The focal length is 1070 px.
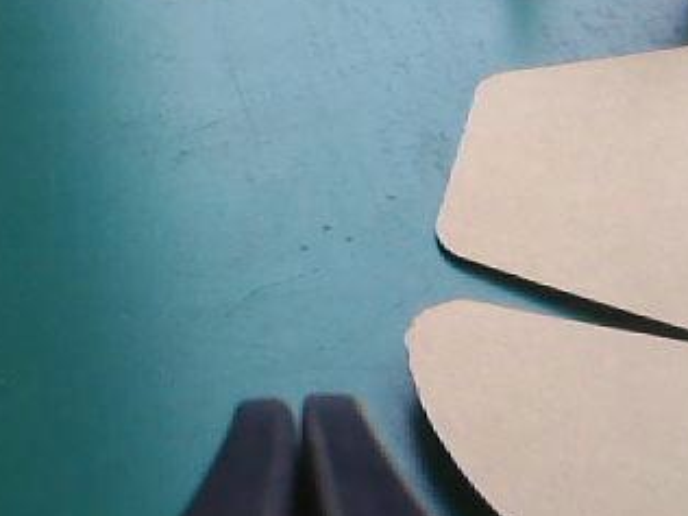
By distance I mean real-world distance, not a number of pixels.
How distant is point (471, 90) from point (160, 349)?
0.192 m

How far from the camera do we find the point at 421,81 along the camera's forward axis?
48.3 cm

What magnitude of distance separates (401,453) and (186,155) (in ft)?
0.578

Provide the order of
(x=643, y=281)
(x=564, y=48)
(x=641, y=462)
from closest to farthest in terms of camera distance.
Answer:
(x=641, y=462) → (x=643, y=281) → (x=564, y=48)

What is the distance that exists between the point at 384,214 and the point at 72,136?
0.147 meters

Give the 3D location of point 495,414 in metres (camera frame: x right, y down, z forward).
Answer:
(0.047, 0.049, 0.342)

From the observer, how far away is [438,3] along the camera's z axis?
0.534 m

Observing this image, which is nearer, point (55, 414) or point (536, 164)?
point (55, 414)

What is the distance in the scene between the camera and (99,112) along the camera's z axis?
47.8 centimetres

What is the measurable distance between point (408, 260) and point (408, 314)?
0.027 m

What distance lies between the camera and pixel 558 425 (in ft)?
1.111

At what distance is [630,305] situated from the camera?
1.229 feet

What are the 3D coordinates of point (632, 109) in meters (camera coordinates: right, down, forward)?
(0.121, -0.063, 0.458)

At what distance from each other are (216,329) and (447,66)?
7.30 inches

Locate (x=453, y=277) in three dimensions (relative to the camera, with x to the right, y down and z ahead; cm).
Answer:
(3.9, 0.7, 39.0)

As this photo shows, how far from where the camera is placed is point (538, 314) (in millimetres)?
372

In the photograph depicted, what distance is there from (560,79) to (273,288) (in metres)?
0.174

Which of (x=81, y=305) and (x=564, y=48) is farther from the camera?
(x=564, y=48)

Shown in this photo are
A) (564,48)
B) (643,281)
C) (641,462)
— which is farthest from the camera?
(564,48)

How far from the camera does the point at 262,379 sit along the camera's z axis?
0.358m

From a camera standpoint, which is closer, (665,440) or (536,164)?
(665,440)

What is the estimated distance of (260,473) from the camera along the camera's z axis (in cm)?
9.8

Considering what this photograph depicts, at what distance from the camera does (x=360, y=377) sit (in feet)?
1.173
